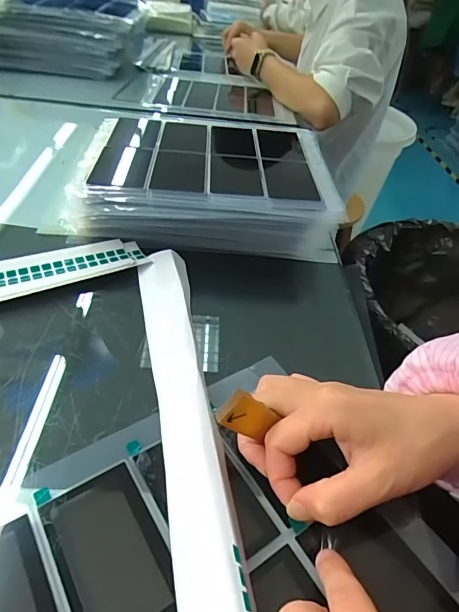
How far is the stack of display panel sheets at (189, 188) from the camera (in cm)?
47.5
